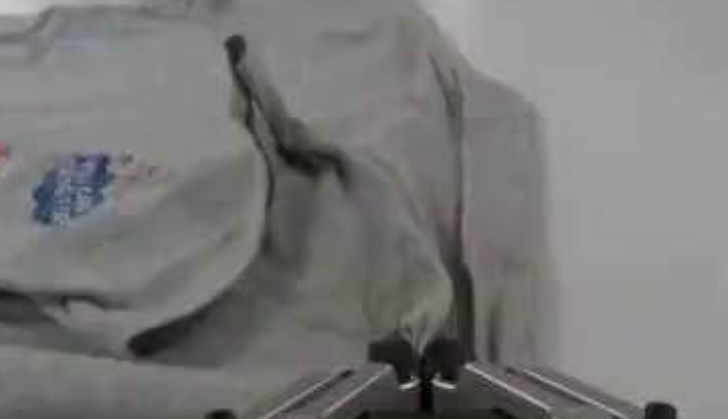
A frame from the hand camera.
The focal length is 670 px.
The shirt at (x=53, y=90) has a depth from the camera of 38.3 cm.
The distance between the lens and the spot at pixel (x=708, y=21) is 42.7 cm.
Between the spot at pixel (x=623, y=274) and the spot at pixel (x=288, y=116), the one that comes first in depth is the spot at pixel (x=623, y=274).
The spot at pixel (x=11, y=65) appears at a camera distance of 41.2 cm.
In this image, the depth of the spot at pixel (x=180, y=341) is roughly 23.8 cm.
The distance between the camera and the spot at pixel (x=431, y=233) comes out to 25.7 cm.
